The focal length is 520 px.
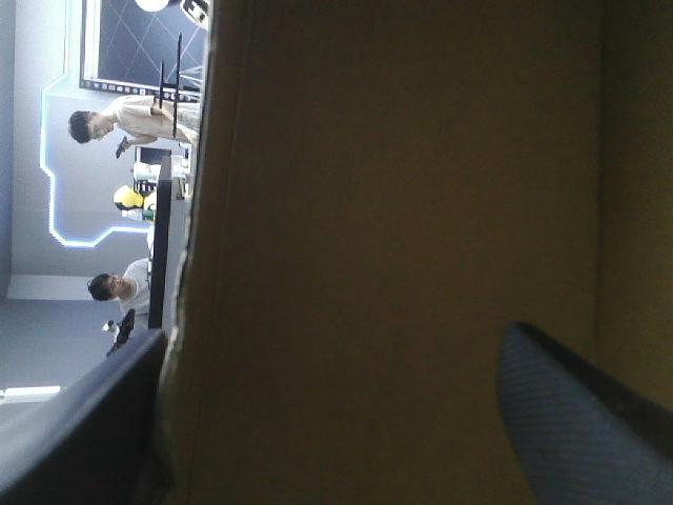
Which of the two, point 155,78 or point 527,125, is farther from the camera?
point 155,78

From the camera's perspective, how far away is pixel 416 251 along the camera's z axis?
0.513 ft

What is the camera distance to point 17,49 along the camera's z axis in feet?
14.293

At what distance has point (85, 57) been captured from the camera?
176.20 inches

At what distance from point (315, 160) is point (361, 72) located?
0.097 ft

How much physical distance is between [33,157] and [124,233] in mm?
1007

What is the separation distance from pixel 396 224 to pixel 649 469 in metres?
0.096

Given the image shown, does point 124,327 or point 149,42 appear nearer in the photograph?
point 124,327

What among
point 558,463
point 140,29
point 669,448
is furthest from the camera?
point 140,29

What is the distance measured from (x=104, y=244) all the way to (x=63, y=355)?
4.055ft

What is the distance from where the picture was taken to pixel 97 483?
8.4cm

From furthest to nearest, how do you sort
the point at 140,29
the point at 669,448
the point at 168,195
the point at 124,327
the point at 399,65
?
1. the point at 140,29
2. the point at 124,327
3. the point at 168,195
4. the point at 399,65
5. the point at 669,448

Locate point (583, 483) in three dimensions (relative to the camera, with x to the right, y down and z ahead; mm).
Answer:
(40, 41, 84)

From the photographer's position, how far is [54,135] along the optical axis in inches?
182.44

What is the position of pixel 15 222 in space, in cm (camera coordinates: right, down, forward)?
(-287.4, -3.7, 477.0)

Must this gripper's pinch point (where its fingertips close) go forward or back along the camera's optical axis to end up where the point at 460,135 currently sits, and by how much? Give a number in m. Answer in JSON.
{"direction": "forward", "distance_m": 0.041}

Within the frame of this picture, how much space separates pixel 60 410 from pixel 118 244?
5.320m

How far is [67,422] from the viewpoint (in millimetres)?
79

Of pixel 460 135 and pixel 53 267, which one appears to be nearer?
pixel 460 135

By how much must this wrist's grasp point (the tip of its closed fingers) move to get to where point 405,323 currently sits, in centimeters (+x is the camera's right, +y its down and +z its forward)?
(2.0, -0.3, 3.5)

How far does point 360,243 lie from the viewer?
151 millimetres

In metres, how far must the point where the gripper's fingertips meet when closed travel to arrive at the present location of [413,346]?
0.042

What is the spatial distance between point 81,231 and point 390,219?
5.323 m

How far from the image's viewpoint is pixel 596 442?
8.0 centimetres

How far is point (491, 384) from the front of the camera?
0.162 metres

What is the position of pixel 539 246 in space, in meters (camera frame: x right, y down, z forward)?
(0.067, 0.007, 0.170)

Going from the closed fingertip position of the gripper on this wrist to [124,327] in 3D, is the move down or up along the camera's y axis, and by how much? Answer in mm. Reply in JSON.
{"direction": "down", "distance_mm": 453}
